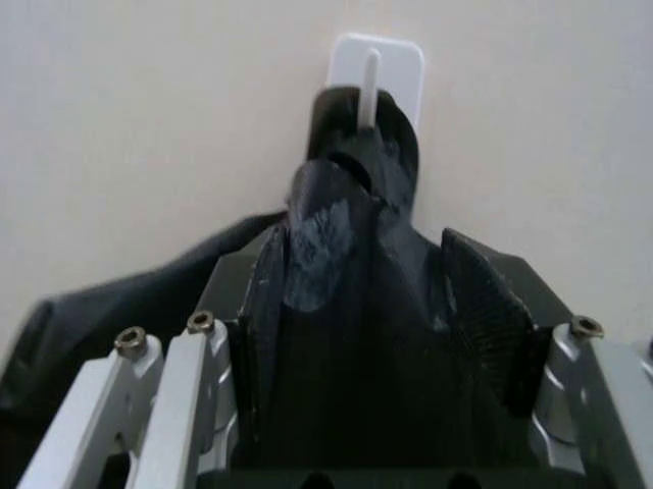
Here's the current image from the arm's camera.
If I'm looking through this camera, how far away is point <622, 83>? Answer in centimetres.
16.6 centimetres from the camera.
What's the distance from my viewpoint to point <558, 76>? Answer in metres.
Roughly 0.171 metres.
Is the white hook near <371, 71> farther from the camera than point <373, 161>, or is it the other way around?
It would be the white hook near <371, 71>.
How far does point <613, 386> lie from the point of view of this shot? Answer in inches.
Close to 2.4 inches.
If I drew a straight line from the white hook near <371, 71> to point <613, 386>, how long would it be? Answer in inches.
Around 6.0 inches.
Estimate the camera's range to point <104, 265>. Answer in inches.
I'd say 7.7 inches.
